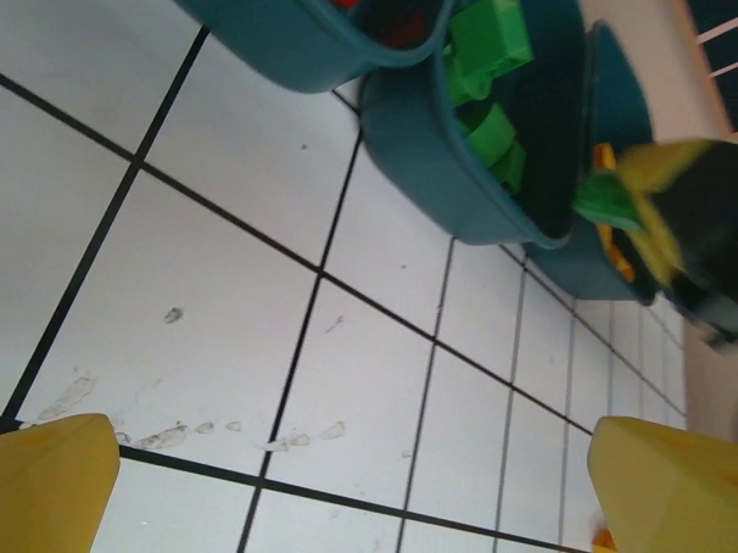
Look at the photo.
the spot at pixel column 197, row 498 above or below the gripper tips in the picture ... below
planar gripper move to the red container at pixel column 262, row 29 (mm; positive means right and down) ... (-36, -71)
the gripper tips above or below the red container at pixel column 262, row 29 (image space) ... below
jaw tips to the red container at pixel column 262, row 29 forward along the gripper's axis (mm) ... 148
